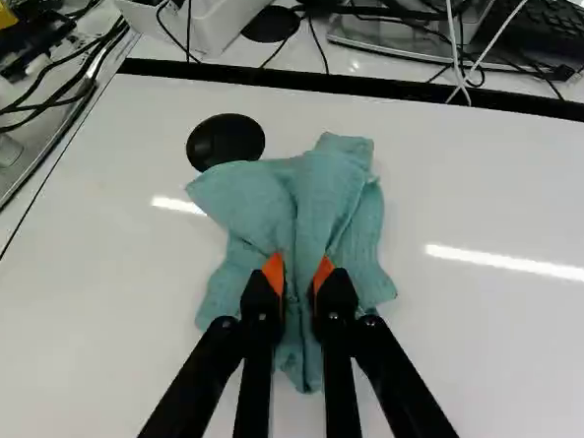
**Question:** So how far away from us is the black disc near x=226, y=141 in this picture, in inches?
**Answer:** 10.5 in

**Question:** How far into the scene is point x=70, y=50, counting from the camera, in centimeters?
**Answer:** 41.7 cm

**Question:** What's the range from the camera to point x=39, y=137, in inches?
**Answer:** 13.3 in

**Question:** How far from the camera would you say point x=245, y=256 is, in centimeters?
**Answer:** 19.4 cm

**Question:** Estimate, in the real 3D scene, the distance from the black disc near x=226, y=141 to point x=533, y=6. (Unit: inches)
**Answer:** 18.0 in

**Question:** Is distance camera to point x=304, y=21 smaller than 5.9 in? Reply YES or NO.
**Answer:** NO

